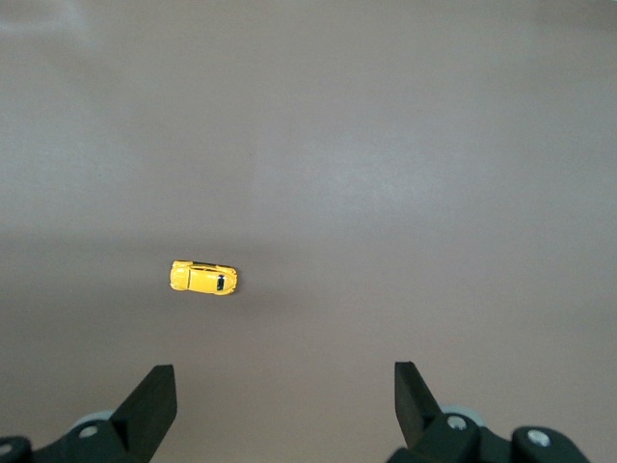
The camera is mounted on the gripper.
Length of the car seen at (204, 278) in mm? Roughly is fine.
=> About 105 mm
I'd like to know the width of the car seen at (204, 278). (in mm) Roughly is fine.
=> About 45 mm
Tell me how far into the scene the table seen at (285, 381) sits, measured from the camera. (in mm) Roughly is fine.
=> About 627 mm
